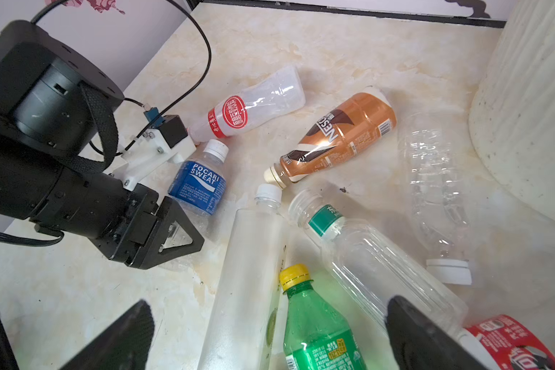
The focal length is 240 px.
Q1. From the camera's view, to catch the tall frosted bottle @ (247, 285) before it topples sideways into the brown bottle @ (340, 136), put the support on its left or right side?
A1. Right

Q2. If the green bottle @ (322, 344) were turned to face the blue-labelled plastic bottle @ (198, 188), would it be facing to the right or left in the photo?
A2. Left

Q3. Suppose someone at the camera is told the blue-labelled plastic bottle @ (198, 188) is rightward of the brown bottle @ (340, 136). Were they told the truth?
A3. No

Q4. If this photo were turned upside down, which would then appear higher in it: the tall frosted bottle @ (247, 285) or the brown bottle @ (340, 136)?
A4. The tall frosted bottle

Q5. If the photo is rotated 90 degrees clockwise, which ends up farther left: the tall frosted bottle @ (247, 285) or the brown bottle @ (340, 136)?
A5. The tall frosted bottle

